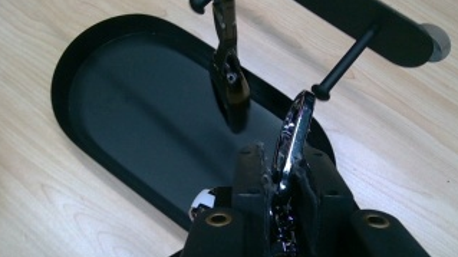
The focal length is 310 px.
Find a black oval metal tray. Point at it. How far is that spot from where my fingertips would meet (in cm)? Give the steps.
Where the fingertips would meet: pixel (278, 178), depth ~ 11.2 cm
Black oval metal tray: pixel (137, 111), depth ~ 32.2 cm
Forward = object depth - fingertip depth = 32.2 - 11.2 = 21.0 cm
Right of the fingertips ~ -12.9 cm
Down from the fingertips ~ -5.8 cm
Distance = sqrt(forward**2 + right**2 + down**2) = sqrt(21.0**2 + (-12.9)**2 + (-5.8)**2) = 25.3 cm
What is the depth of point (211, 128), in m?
0.318
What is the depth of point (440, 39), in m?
0.351
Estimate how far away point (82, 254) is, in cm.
29.1
